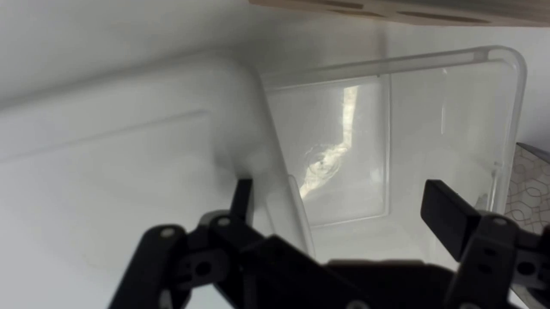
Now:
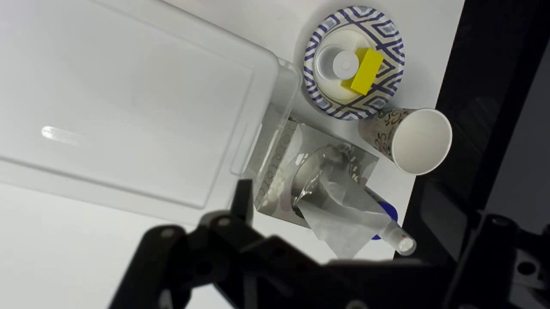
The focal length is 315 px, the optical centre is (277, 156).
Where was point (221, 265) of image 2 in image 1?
on the gripper
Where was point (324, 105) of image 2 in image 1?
out of view
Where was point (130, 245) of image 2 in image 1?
out of view
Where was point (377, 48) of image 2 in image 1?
out of view
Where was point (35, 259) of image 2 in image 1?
out of view
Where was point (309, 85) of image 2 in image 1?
out of view
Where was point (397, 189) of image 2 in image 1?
out of view
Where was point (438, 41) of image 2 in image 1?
out of view
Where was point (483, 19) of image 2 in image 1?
out of view
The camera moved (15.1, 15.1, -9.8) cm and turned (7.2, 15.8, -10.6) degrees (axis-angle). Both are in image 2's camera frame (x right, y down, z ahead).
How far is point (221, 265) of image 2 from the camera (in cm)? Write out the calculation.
In image 1: it moves with the camera, so can't triangulate
Depth by eye ≈ 11.5 cm
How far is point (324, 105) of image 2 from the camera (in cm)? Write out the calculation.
In image 1: out of view, so can't triangulate
Depth by eye ≈ 43.8 cm
